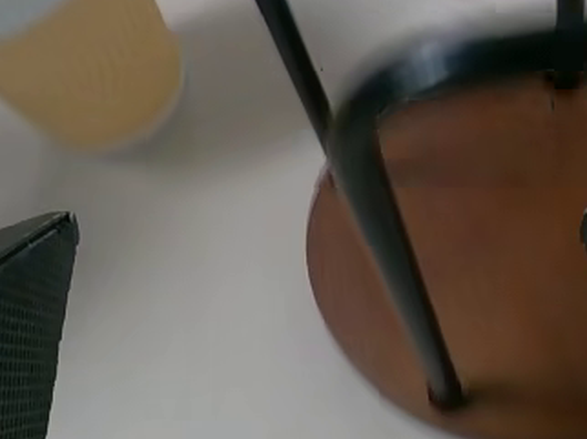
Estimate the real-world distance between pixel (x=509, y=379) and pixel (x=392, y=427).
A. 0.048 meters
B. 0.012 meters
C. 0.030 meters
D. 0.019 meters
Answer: C
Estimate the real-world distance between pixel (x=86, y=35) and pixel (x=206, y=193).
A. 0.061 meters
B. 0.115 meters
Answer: A
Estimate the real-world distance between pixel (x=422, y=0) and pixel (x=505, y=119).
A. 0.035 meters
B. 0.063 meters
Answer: B
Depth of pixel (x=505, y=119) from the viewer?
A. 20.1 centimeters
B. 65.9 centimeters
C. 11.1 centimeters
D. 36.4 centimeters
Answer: A
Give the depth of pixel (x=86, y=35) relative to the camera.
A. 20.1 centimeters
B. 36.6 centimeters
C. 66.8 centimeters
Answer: A
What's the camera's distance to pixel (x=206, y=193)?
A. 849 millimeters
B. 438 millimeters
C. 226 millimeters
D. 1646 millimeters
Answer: C
